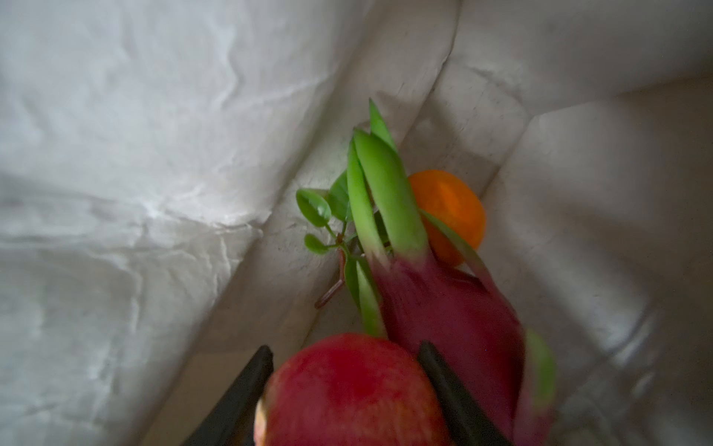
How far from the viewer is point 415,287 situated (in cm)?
11.0

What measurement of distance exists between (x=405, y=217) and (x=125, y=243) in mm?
100

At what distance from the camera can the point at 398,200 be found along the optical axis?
0.117 metres

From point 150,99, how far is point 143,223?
3.5cm

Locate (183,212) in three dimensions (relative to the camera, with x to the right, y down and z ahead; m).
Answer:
(-0.049, -0.001, 0.075)

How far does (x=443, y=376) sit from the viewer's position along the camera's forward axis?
69 mm

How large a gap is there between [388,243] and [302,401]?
71 mm

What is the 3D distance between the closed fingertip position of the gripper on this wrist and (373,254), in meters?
0.044

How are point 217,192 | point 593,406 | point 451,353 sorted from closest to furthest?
point 217,192 → point 451,353 → point 593,406

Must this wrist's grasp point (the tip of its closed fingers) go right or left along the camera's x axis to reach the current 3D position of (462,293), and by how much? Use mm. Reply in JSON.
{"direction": "right", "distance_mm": 52}

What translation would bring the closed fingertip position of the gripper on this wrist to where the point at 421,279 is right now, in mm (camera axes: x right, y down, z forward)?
(35, -24, 17)

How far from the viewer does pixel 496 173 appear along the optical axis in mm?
185

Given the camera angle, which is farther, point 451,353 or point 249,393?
point 451,353

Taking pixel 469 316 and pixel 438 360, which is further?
pixel 469 316

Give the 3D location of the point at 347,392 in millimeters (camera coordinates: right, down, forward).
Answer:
(0, 42, 63)

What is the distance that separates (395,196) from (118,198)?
97mm

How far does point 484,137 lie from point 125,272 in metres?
0.211

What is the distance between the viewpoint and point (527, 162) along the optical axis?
0.180 metres

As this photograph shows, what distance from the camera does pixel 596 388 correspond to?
138 mm

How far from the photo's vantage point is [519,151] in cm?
18.0

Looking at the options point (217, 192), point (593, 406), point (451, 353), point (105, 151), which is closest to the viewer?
point (105, 151)

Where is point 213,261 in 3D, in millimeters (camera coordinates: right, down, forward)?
(-49, 15, 92)

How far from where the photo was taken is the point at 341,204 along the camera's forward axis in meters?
0.135

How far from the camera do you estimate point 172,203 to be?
69mm

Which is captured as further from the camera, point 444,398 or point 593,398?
point 593,398

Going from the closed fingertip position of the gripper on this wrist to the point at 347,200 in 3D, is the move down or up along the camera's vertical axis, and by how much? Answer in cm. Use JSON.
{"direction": "up", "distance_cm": 5.9}

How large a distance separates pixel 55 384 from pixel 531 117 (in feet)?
0.845
